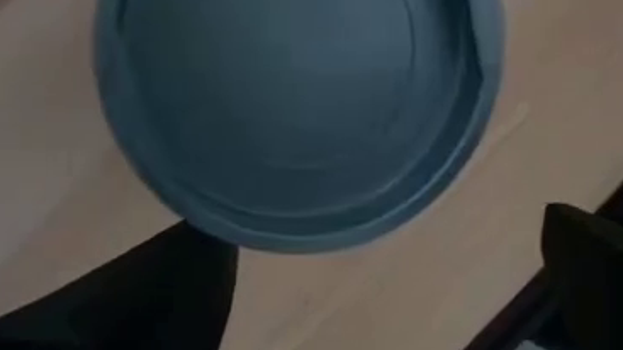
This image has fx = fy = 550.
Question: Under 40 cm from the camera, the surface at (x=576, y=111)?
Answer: yep

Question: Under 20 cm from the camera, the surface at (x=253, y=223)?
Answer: yep

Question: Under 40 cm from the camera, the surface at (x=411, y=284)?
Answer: yep

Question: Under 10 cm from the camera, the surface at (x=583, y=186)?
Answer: nope

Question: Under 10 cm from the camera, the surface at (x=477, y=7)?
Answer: yep

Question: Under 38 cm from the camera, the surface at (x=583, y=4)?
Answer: yep

